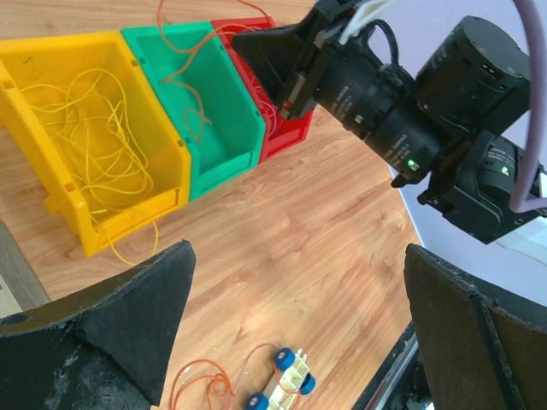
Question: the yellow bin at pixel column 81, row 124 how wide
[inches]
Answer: 5.1 inches.

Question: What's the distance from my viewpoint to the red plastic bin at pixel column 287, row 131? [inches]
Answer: 21.6 inches.

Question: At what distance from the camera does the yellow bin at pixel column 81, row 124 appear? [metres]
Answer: 0.382 metres.

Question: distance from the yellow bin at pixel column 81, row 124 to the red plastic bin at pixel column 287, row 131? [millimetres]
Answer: 269 millimetres.

